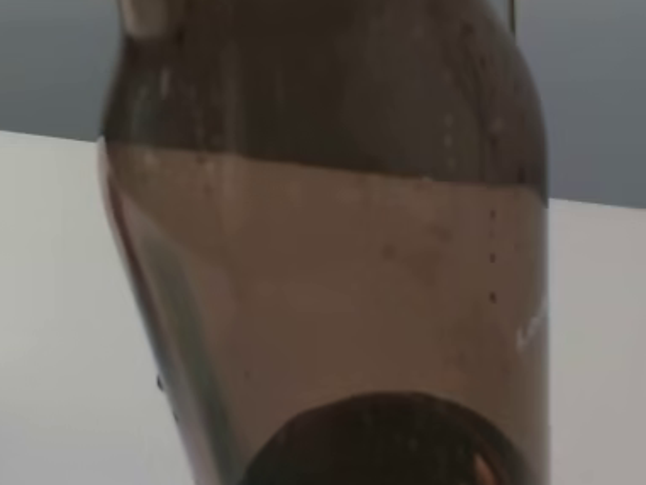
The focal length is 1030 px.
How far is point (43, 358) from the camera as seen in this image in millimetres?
387

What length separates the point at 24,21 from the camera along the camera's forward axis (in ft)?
2.206

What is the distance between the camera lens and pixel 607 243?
0.398 meters

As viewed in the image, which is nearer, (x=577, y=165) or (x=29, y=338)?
(x=29, y=338)

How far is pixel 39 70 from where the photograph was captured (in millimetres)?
692

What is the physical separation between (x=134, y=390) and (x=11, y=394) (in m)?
0.046

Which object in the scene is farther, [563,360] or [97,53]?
[97,53]

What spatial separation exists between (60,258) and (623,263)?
0.228m

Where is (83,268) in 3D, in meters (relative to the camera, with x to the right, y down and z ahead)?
(-0.098, 0.011, 0.429)

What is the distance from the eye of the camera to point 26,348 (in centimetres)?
39.2

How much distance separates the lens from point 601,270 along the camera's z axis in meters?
0.386

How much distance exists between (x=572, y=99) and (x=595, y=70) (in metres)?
0.021

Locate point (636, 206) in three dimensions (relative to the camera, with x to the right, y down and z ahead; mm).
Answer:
(171, -20, 560)

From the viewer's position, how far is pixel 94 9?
64.6 centimetres

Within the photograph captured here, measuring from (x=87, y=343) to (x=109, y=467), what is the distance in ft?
0.216

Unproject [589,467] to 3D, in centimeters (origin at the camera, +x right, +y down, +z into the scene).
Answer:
(8.2, 6.9, 31.3)

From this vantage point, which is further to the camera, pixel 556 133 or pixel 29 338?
pixel 556 133

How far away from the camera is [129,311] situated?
0.403 meters

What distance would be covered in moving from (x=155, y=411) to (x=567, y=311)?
0.151 m

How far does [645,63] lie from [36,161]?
0.300 metres

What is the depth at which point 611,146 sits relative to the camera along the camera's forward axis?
1.793 ft
